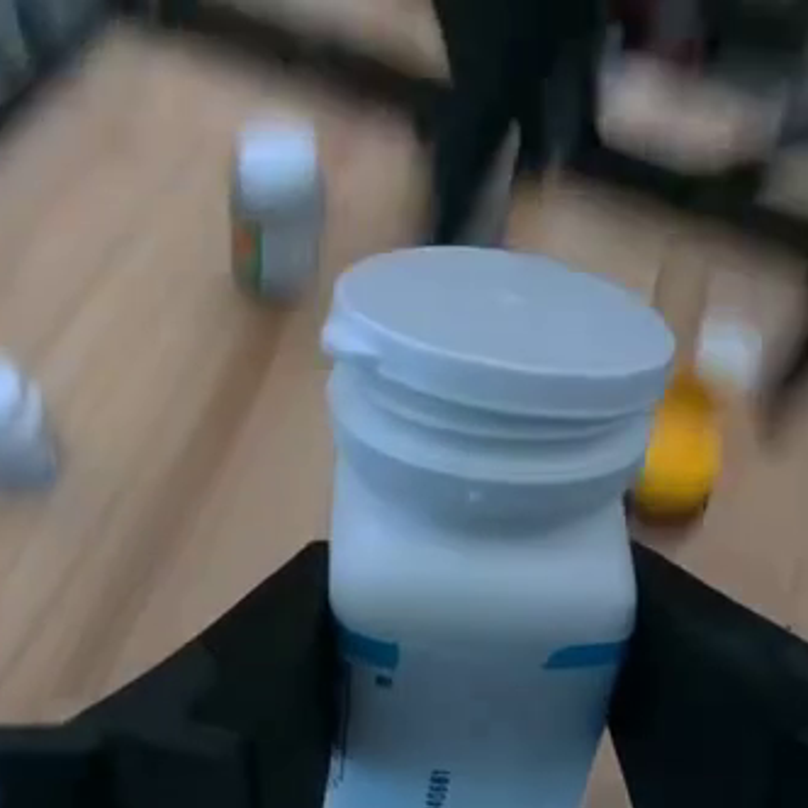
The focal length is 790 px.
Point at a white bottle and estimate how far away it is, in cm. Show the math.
Pixel: (480, 560)
Endpoints: (330, 559), (632, 565)
Apparent size = √((632 − 330)² + (565 − 559)²) = 302 px
Physical size ≈ 3.5 cm
Depth = focal length × physical size ÷ apparent size = 790 × 3.5 ÷ 302 = 9.2 cm
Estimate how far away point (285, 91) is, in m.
0.697
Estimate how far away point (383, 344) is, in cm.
8.0
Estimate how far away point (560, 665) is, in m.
0.087
